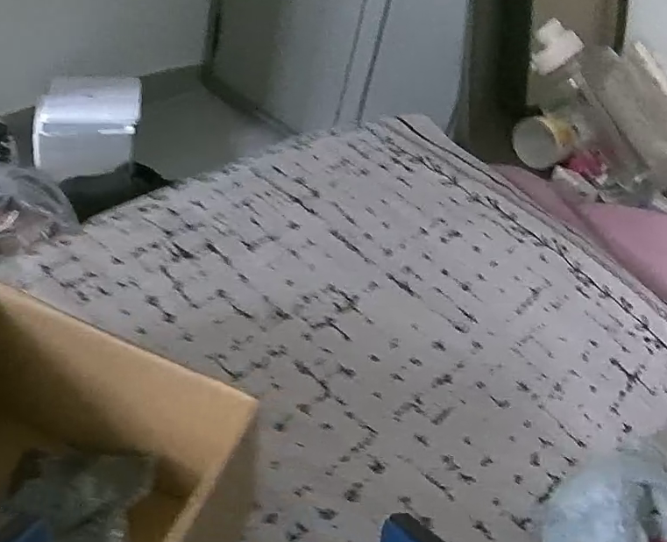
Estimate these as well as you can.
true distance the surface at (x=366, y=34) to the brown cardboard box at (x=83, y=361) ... 44.3 inches
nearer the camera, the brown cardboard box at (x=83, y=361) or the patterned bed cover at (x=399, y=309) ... the brown cardboard box
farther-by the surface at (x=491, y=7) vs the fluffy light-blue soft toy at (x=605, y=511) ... 14.8 inches
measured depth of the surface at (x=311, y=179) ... 20.7 inches
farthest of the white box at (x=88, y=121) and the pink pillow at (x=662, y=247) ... the white box
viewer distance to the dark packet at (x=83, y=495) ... 9.8 inches
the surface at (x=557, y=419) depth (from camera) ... 15.8 inches
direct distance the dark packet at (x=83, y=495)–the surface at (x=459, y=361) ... 10.0 inches
